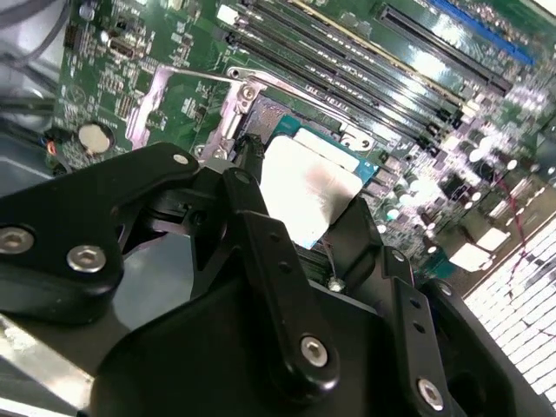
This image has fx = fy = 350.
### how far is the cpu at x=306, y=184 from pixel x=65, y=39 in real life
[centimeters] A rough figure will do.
17 centimeters

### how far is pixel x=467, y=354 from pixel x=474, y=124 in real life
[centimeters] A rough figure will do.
17 centimeters

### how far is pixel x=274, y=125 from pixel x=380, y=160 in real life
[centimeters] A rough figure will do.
8 centimeters

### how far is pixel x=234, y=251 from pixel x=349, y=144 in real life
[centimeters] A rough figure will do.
15 centimeters

